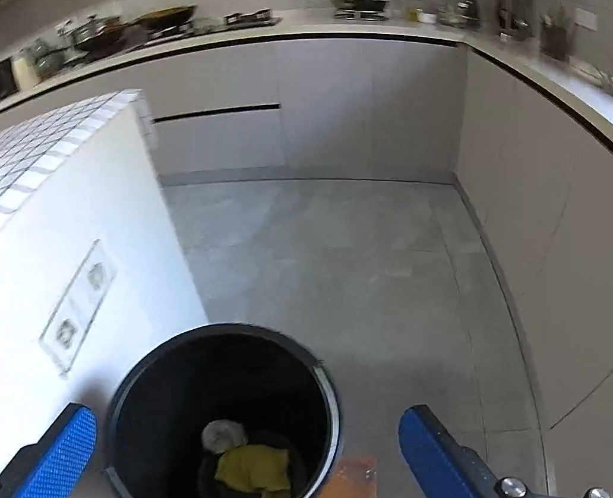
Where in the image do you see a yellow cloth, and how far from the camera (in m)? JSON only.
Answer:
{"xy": [252, 472], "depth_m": 0.445}

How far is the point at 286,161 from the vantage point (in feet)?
6.029

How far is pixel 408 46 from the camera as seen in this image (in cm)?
138.4

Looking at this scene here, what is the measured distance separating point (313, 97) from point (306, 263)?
2.533 feet

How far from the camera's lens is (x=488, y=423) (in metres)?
0.916

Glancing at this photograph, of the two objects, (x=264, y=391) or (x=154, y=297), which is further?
(x=154, y=297)

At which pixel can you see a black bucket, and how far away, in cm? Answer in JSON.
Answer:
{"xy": [136, 409], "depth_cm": 34.2}

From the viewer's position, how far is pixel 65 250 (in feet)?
1.297

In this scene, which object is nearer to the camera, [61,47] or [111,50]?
[111,50]

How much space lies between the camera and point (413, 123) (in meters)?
1.634

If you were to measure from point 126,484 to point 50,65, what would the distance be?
2.440 m

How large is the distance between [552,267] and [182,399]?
1.013 meters

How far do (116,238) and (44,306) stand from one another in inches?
7.69

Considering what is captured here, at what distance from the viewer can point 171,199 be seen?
6.064ft

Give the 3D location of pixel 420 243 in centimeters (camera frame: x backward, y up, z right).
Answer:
(-150.3, 3.1, 48.4)

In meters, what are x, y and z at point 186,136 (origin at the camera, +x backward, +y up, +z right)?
(-1.743, 0.590, -0.591)

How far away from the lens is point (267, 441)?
50.0cm

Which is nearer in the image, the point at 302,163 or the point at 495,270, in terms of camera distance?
the point at 495,270

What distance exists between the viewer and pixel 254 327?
392mm

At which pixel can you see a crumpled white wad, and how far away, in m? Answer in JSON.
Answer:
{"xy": [223, 434], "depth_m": 0.464}
